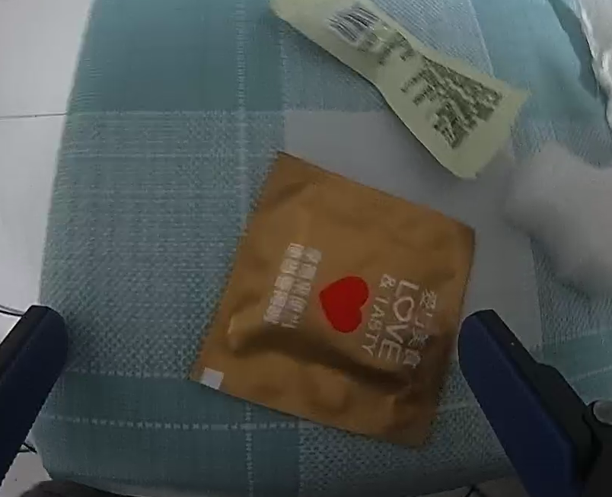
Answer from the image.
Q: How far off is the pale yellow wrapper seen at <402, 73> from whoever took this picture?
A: 0.130 m
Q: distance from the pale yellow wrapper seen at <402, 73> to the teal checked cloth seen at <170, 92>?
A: 0.069 m
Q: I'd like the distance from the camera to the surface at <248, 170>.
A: 0.127 m
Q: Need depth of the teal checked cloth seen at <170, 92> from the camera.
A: 0.128 m
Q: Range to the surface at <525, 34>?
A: 0.154 m
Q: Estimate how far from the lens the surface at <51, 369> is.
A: 0.097 m
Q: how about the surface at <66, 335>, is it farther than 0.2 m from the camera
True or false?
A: False
